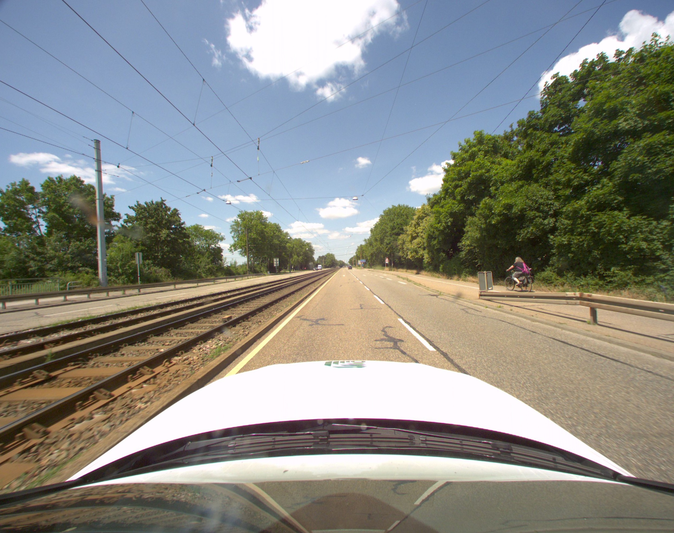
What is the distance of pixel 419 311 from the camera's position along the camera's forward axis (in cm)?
853

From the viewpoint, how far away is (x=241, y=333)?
19.9ft

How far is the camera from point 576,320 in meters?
6.46

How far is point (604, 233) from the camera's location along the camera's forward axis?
930cm

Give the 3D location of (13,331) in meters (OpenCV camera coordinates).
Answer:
(-10.14, 2.04, 7.79)

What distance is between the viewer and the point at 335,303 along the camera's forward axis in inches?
431

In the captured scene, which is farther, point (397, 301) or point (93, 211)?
point (93, 211)

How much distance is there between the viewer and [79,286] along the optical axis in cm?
1970

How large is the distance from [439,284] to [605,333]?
1384cm

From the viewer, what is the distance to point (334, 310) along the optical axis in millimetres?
9250

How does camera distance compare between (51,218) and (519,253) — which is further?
(51,218)

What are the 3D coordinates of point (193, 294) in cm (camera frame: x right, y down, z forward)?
(-1166, 228, 1983)

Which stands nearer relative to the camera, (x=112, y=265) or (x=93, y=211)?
(x=93, y=211)

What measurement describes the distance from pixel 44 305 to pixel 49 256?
27.8ft

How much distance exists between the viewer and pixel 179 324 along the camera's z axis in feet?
22.2

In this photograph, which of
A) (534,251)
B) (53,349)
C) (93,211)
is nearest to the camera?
(53,349)

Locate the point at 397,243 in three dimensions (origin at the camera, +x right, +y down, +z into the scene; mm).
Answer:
(10314, -3892, 46409)

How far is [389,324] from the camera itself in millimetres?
6824

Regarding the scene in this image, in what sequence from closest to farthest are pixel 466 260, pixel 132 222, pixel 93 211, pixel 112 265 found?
pixel 466 260 → pixel 93 211 → pixel 112 265 → pixel 132 222

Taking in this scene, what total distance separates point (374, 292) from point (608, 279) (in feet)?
32.8

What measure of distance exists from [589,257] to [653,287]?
7.34ft

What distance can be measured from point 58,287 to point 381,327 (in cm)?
2534

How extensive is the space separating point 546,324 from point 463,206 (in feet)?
53.1
